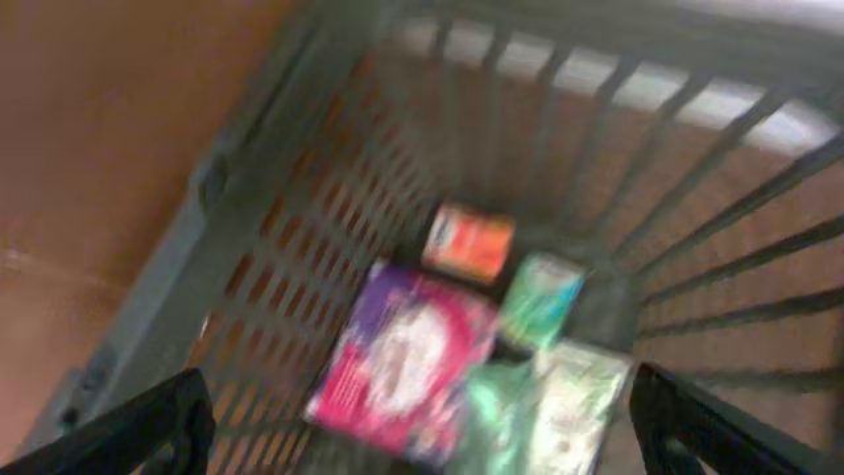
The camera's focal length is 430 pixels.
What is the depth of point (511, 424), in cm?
34.7
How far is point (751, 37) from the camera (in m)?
0.196
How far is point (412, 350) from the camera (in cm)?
35.2
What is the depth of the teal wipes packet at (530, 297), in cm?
36.8
